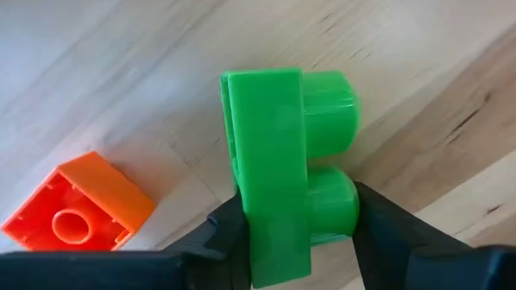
If this photo were printed on thin paper, held up to a light and viewed from the back, on which side would the red block located at (x=73, y=208) be: right or left? Answer: Right
Should a rope on the red block located at (x=73, y=208) be pulled rightwards to centre it in the frame? Answer: Yes
